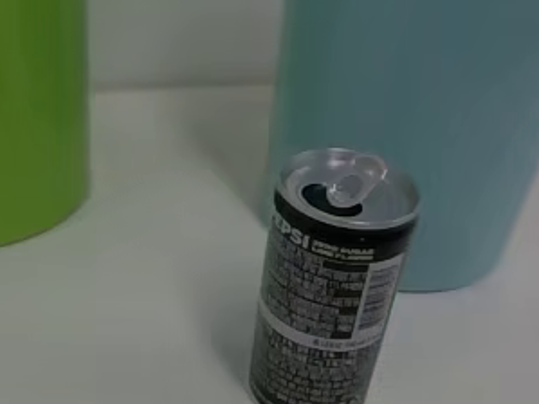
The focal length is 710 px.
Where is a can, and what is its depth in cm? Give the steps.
Pixel: (330, 289)
Opposite edges: (261, 277), (393, 299)
Size in pixels = √((393 - 261)² + (299 - 277)²) = 134 px
Actual size ≈ 5.0 cm
Depth = focal length · actual size / size in pixels = 710 · 5.0 / 134 = 26.5 cm
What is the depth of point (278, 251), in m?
0.252
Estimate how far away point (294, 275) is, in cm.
25.1
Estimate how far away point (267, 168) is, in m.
0.412
